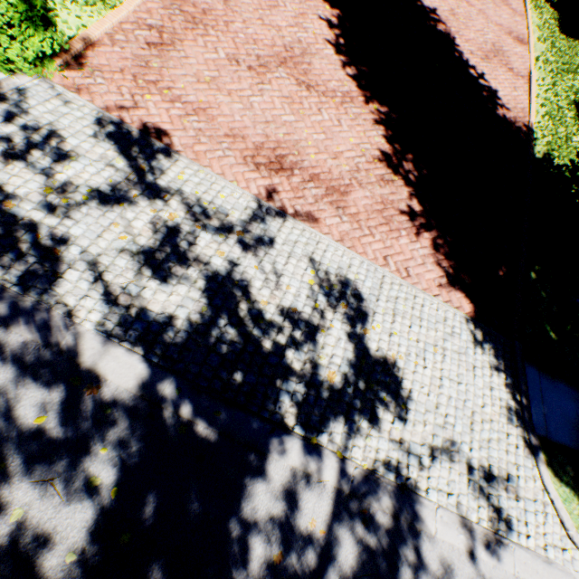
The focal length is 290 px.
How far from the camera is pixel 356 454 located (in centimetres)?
397

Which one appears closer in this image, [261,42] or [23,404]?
[23,404]

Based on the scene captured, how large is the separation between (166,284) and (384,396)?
142 inches

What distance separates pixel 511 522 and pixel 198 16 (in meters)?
10.9

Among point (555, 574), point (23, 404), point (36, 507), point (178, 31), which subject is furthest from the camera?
point (178, 31)

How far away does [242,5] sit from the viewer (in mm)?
6785

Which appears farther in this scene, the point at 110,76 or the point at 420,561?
the point at 110,76

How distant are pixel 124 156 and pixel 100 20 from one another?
3.15 m

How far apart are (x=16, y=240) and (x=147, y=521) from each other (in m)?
3.71

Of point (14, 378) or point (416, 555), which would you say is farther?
point (416, 555)

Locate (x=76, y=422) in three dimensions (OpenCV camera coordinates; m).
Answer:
(-2.33, 1.45, 3.17)

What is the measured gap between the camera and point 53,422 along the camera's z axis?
3.11 m

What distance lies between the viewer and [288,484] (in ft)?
11.7

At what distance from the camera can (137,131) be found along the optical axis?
5.00 meters

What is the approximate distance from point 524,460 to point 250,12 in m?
10.7

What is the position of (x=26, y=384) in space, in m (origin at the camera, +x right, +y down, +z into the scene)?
(-2.87, 1.04, 3.16)

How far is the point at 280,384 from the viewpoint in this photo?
4000 mm

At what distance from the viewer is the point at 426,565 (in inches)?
145

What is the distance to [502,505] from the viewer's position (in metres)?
4.33

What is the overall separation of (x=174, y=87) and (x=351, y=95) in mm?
3977

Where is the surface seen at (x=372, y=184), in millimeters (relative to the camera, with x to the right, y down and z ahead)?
(1763, -2244, 6164)

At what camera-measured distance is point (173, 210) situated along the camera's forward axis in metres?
4.57

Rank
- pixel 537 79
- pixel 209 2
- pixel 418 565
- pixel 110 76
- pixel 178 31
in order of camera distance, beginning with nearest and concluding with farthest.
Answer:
pixel 418 565 → pixel 110 76 → pixel 178 31 → pixel 209 2 → pixel 537 79
